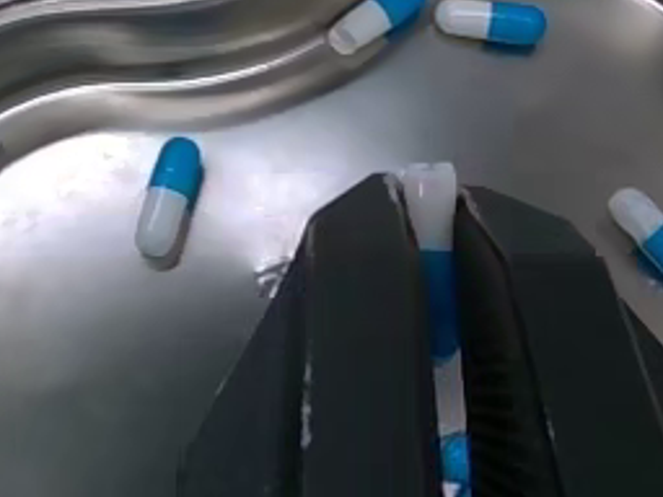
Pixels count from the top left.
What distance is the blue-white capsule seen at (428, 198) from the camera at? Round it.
About 10 cm
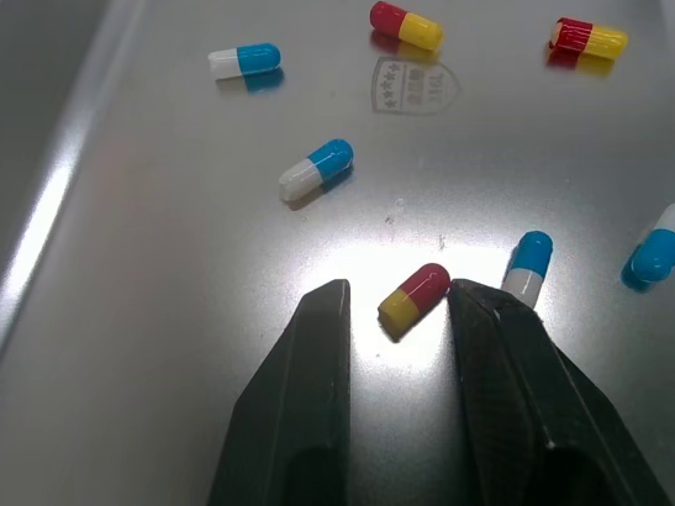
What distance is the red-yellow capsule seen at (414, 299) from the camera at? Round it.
About 10 cm
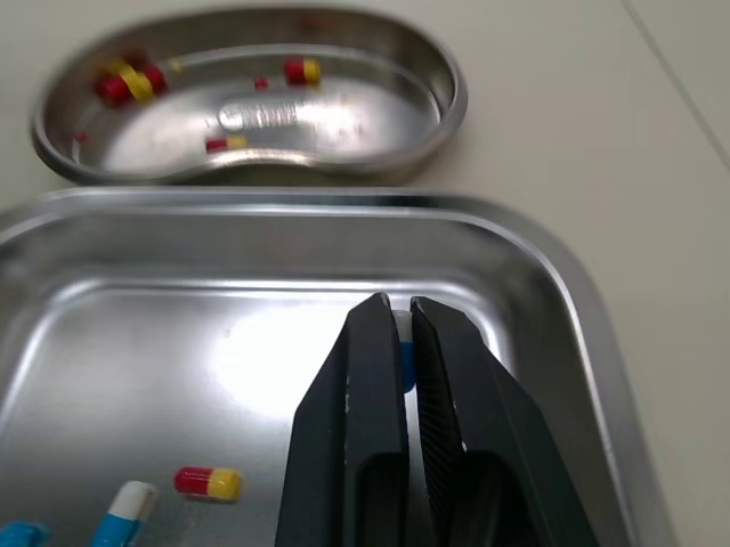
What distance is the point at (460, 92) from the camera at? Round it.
About 21 cm
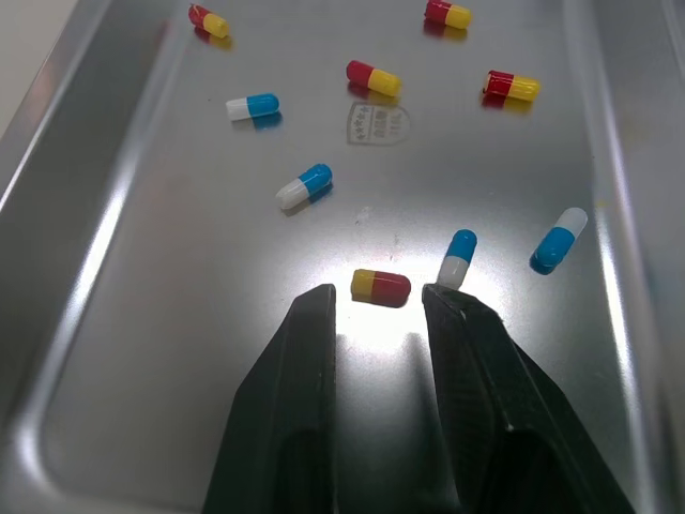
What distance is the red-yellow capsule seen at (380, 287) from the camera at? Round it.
About 12 cm
